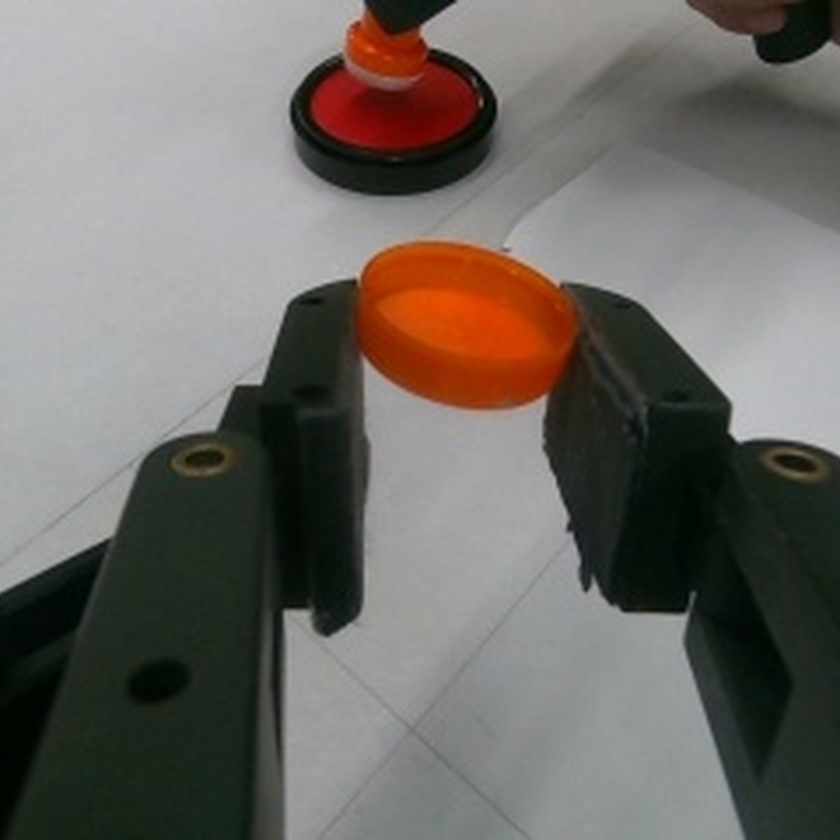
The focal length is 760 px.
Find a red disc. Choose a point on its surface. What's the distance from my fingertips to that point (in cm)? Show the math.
Where the fingertips would meet: at (439, 387), depth ~ 10.8 cm
Red disc: at (393, 120), depth ~ 24.8 cm
Ahead = object depth - fingertip depth = 24.8 - 10.8 = 14.0 cm
Right of the fingertips ~ -0.9 cm
Down from the fingertips ~ -9.3 cm
Distance = sqrt(ahead**2 + right**2 + down**2) = sqrt(14.0**2 + (-0.9)**2 + (-9.3)**2) = 16.8 cm
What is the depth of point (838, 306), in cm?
21.6
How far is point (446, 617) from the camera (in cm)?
16.4
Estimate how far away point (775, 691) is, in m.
0.072
